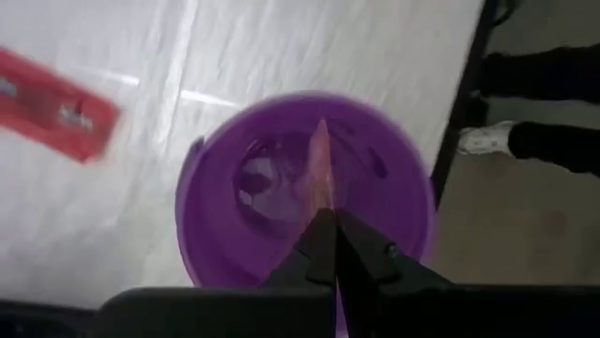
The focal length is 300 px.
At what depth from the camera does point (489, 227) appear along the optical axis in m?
1.31

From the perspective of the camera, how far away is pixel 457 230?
128.6cm

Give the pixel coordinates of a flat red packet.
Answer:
(317, 178)

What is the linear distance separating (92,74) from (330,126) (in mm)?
202

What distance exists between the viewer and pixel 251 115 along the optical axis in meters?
0.15

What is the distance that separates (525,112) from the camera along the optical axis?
1203 millimetres

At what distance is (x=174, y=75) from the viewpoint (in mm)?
256

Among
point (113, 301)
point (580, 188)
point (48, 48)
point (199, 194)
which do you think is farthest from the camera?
point (580, 188)

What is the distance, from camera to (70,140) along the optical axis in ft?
0.82

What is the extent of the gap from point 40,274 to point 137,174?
0.12 meters

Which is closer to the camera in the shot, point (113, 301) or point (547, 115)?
point (113, 301)

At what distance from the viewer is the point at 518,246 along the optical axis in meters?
1.36

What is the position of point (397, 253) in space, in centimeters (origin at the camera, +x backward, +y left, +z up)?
(-7.1, -2.2, -1.9)

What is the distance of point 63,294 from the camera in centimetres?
26.8

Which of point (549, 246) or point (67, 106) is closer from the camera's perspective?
point (67, 106)

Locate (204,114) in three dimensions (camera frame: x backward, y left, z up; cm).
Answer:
(-26.5, 8.5, 5.0)

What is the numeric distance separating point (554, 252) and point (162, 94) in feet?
5.85

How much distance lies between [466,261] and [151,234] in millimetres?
1396
